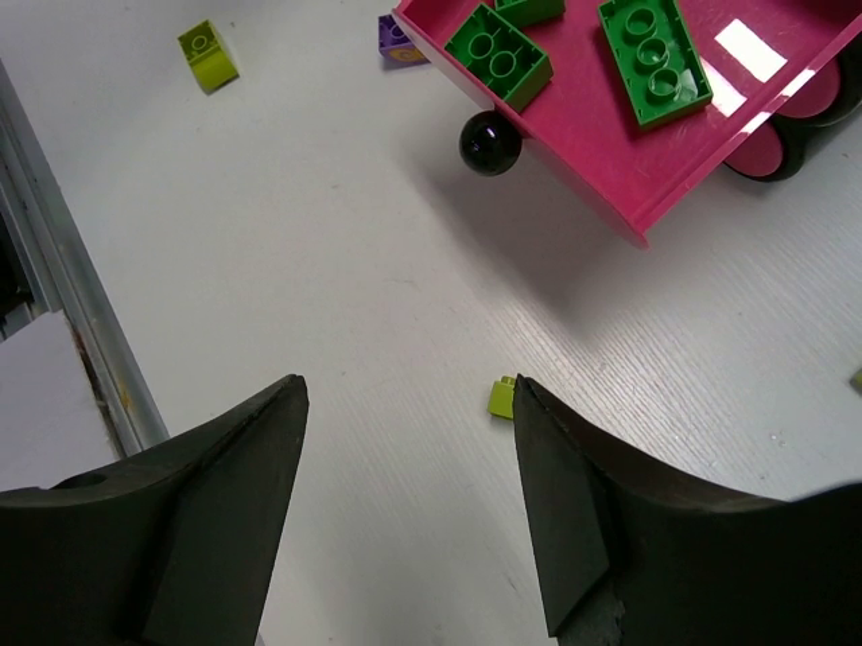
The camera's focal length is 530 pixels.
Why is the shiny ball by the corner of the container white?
It isn't white, the shiny ball is black.
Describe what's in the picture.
A wrist-camera view of a pale tabletop with two dark gripper fingers in front, a pink open-topped container with black wheel-like parts holding green toy bricks, and a few loose lime and purple bricks around it.
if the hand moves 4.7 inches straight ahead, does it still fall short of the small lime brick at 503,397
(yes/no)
No.
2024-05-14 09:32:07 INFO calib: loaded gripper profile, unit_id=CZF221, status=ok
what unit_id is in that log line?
The unit_id is CZF221.
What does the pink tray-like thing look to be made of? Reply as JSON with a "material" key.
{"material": "plastic"}
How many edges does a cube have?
12 edges
